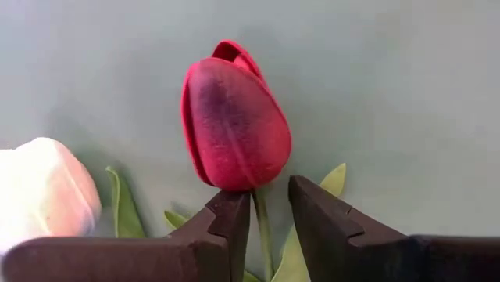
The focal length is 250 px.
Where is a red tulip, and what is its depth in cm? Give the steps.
Pixel: (237, 131)
Opposite edges: (197, 63), (262, 184)
Apparent size = √((262 − 197)² + (184 − 63)²) = 137 px
Actual size ≈ 4.1 cm
Depth = focal length × actual size / apparent size = 250 × 4.1 / 137 = 7.5 cm
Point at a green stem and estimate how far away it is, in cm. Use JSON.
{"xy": [258, 194], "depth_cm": 10.3}
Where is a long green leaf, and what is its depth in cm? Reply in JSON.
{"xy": [129, 229], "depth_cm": 11.1}
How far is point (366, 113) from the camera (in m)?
0.094
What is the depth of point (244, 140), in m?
0.072
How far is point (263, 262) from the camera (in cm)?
11.2
